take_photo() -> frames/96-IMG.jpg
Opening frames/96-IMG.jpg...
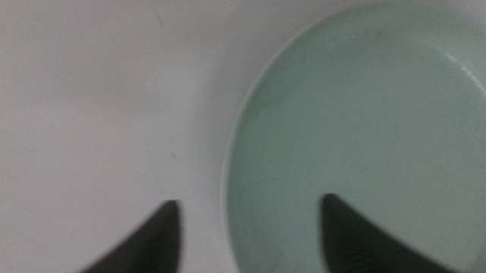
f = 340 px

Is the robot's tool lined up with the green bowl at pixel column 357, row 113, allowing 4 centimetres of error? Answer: no
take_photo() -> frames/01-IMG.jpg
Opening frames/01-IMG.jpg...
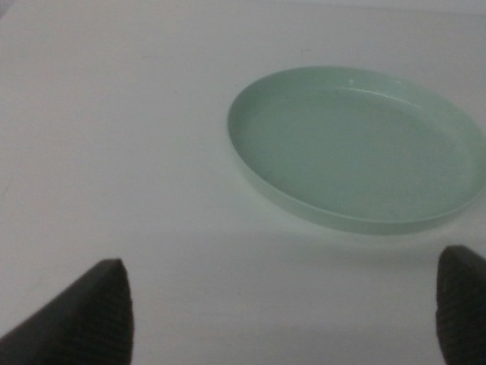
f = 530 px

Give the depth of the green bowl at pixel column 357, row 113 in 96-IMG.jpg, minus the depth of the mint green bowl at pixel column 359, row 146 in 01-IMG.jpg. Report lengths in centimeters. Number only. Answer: -19.0
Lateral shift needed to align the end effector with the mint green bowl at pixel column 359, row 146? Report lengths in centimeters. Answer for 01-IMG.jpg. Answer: 5.9 to the right
